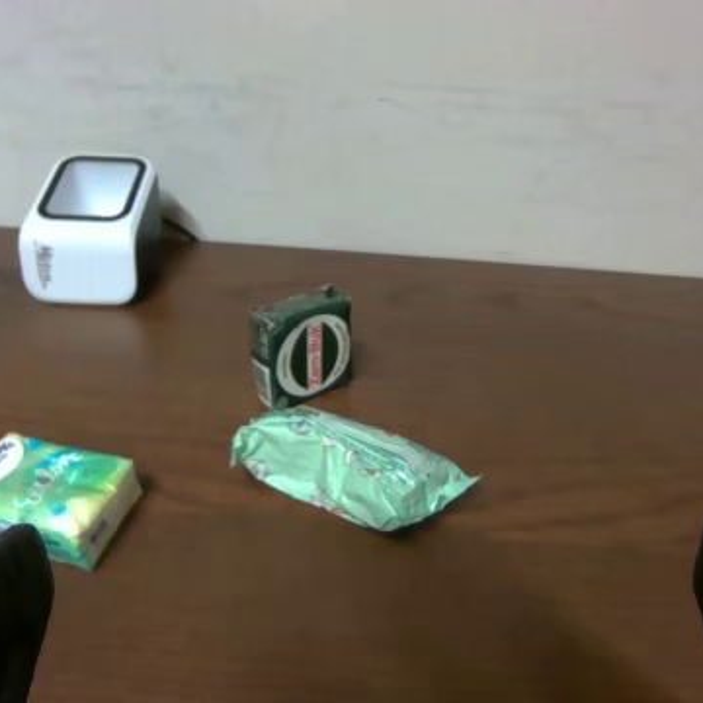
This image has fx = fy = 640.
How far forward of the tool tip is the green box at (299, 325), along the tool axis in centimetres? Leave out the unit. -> 27.1
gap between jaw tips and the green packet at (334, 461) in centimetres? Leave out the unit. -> 21.6
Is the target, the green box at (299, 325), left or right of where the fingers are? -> left
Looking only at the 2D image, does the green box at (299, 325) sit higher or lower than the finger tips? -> higher
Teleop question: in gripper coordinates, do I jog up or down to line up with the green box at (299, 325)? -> down
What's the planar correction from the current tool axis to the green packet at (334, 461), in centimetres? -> 1.4 left, then 10.8 down
